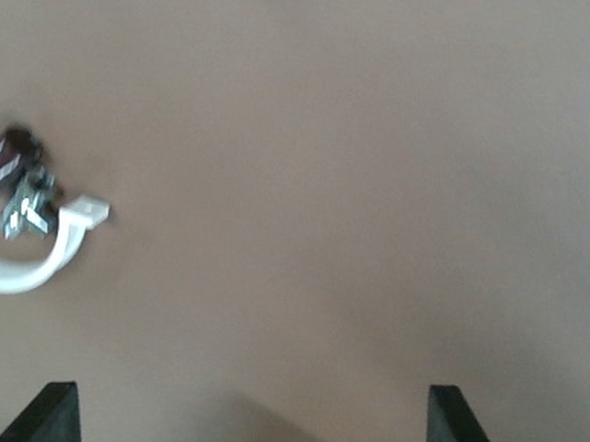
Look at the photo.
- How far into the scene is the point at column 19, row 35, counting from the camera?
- The camera is 0.380m from the point at column 19, row 35.
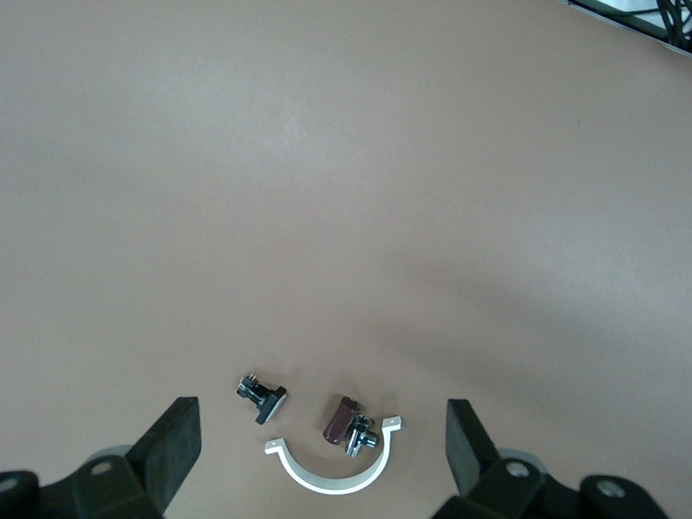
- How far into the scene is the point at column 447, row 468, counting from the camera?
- The camera is 0.605m from the point at column 447, row 468.
